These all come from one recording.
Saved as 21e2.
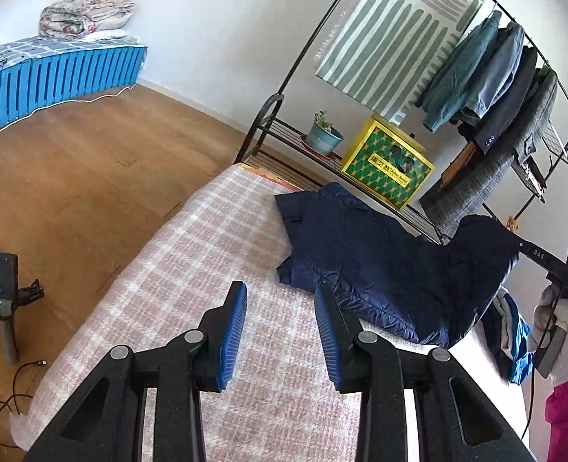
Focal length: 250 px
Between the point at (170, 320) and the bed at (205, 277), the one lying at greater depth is the bed at (205, 277).
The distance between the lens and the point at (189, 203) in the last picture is 392 millimetres.
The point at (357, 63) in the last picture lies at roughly 822 millimetres from the camera.
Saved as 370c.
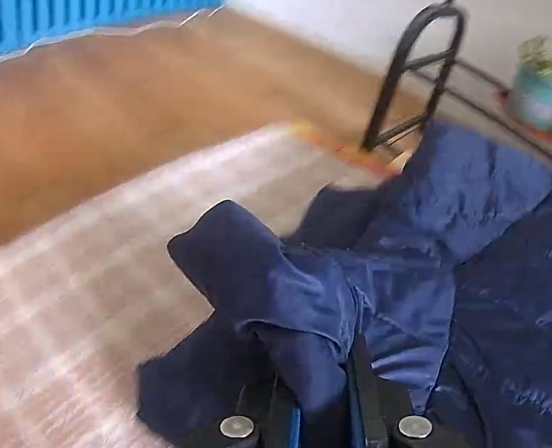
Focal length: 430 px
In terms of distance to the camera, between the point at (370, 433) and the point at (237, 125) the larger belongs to the point at (237, 125).
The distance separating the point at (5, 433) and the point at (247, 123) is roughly 811 millimetres.
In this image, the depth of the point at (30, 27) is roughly 1124 millimetres.
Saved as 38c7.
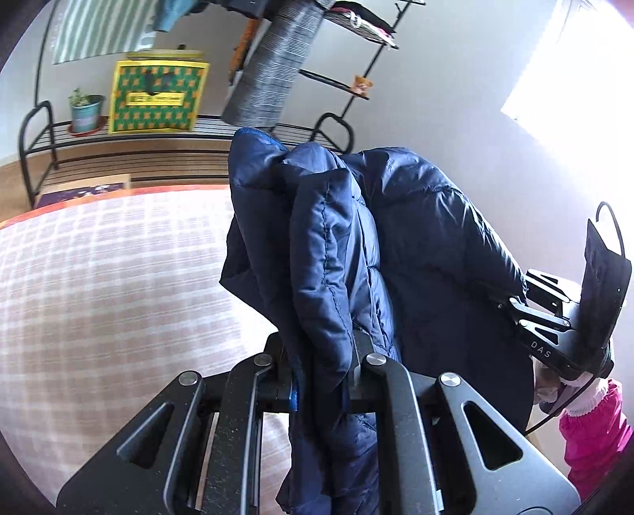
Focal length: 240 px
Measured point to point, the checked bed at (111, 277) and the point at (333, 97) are 1544 millimetres apart.
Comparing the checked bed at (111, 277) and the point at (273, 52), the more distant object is the point at (273, 52).
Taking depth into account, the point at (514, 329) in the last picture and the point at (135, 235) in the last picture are 476 millimetres apart.
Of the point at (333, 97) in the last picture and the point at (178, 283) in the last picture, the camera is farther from the point at (333, 97) in the last picture.
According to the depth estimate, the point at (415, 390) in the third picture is 63 millimetres from the camera.
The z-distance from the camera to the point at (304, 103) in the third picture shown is 1293 millimetres.
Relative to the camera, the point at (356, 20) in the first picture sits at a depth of 714 millimetres.
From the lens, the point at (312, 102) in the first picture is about 1256 millimetres away.
